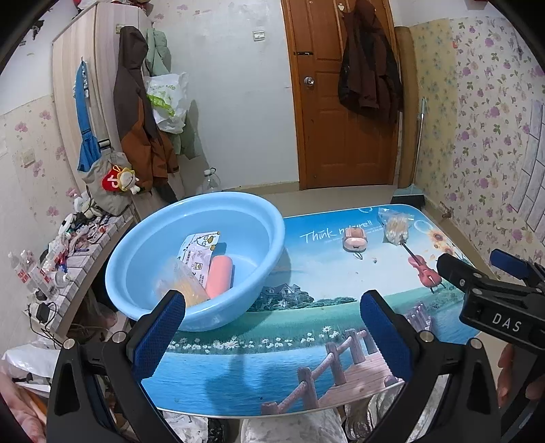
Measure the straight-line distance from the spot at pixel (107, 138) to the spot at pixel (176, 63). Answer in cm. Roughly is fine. 89
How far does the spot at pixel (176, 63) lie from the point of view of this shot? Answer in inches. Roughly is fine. 42
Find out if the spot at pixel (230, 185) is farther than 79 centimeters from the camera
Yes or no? Yes.
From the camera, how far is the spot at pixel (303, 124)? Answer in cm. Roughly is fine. 144
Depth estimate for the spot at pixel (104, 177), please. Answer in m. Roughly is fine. 0.74
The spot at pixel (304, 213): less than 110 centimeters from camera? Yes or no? No.
